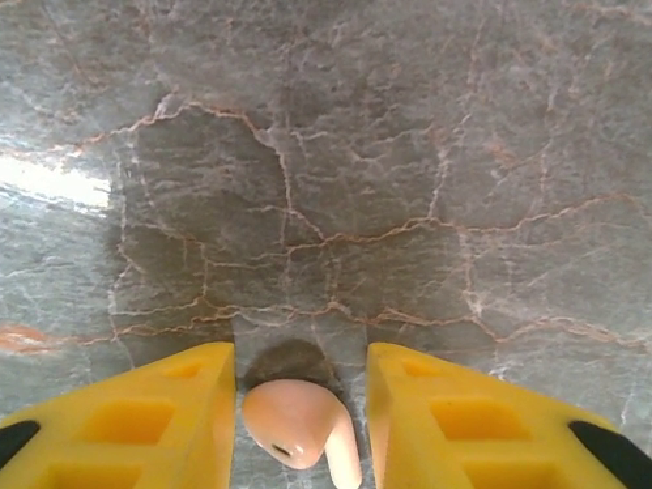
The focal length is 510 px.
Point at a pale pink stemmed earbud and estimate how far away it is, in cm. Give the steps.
Position in the image: (282, 419)
Endpoints: (289, 467), (325, 389)
Size in pixels = √((325 - 289)² + (467 - 389)²) = 86 px
True size ≈ 1.6 cm
Depth = focal length × true size / size in pixels = 510 × 1.6 / 86 = 9.5 cm
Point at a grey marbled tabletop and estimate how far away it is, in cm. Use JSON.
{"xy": [297, 100], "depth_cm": 7.4}
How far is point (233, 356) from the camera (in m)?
0.085
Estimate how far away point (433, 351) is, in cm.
9.5
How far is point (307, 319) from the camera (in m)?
0.090
